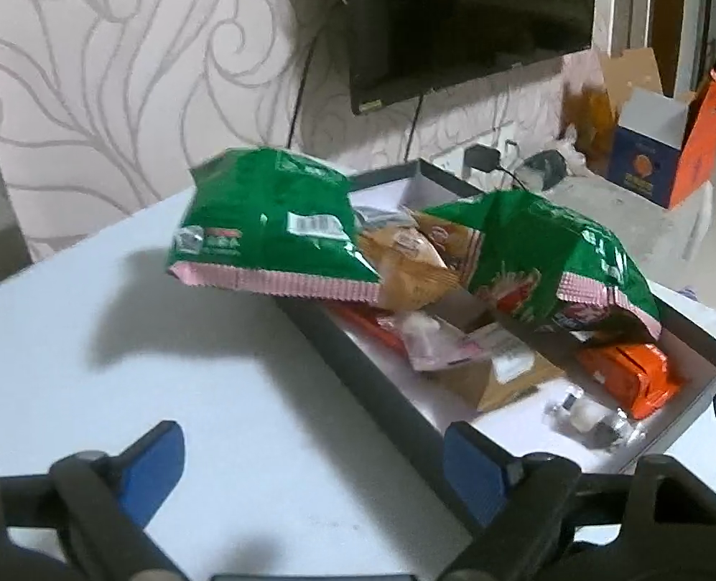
<question>The spot at <134, 79> closer than the spot at <298, 209>?</question>
<answer>no</answer>
<question>Estimate the real-world distance between the spot at <373, 276> and the spot at <298, 209>. I need it in mm. Just the number.</question>
<answer>52</answer>
<question>For this image, determine the depth of the spot at <614, 295>. I need it in mm. Just the number.</question>
<answer>244</answer>
<question>Out of the spot at <669, 240> and the spot at <373, 276>, which is closer in?</question>
<answer>spot at <373, 276></answer>
<question>I need the actual distance from the spot at <614, 295> to the spot at <669, 240>, not the on-screen one. I need it in mm. Just the number.</question>
<answer>1126</answer>
<question>Does the spot at <361, 127> or the spot at <187, 315> sit farther from the camera?</question>
<answer>spot at <361, 127></answer>
<question>Report the point-to-point distance between the spot at <134, 79> and the spot at <361, 127>. I need it in mm. Just the number.</question>
<answer>391</answer>
